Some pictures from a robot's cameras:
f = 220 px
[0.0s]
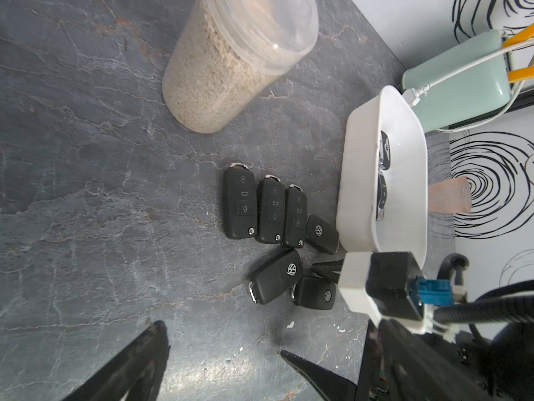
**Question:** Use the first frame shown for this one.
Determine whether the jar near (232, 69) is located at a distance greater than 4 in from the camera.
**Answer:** yes

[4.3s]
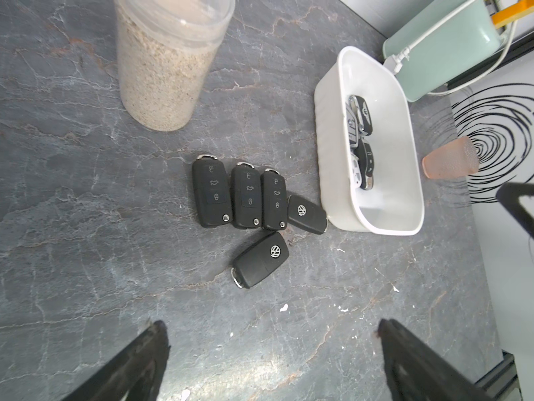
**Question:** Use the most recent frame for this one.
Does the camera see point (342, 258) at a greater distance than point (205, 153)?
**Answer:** yes

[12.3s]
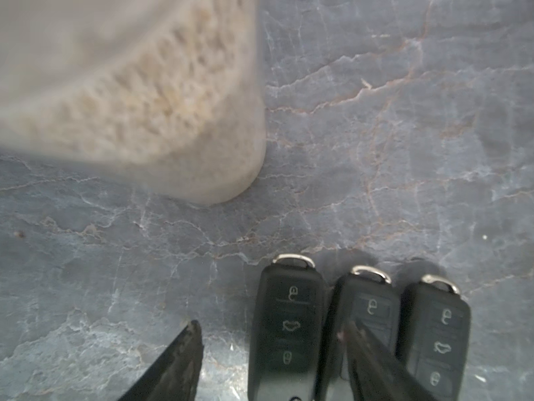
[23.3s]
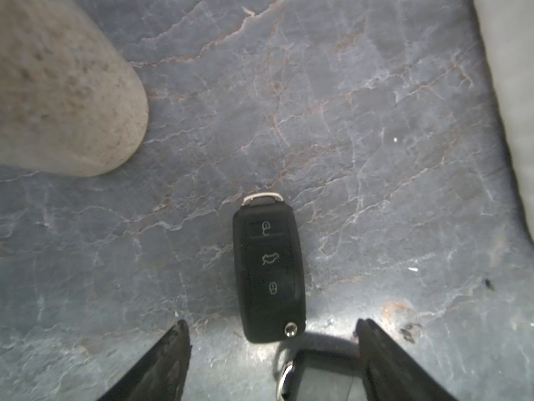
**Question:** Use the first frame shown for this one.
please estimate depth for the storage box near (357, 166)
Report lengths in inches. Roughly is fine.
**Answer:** The depth is 12 in.

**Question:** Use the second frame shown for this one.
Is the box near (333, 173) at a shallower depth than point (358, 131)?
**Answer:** yes

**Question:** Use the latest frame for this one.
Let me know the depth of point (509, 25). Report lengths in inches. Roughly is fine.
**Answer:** It's 4 in away.

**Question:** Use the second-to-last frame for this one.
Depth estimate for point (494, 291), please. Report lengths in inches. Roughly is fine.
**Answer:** 5 in or so.

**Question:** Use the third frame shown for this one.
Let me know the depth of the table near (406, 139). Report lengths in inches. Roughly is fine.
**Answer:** Depth: 5 in.

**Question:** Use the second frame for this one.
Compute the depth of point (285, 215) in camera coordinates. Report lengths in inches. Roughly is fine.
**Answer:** Maybe 10 in.

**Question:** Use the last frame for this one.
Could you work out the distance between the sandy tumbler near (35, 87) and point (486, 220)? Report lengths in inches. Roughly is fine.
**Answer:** Around 8 in, point to point.

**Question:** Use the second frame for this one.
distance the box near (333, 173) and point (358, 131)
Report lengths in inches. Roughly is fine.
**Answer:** Approximately 5 in.

